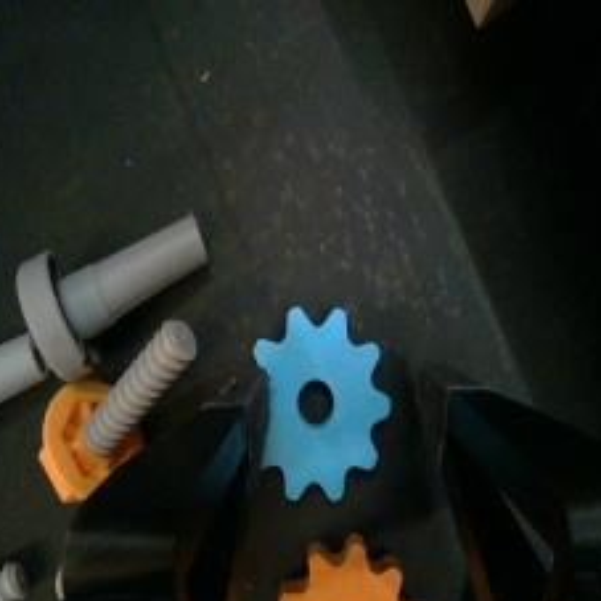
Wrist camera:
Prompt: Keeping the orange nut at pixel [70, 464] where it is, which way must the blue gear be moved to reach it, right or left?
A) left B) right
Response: A

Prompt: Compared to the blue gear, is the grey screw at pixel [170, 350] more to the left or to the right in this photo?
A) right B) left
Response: B

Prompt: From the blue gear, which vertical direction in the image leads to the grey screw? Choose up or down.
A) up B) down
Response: A

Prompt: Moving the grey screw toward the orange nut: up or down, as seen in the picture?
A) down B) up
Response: A

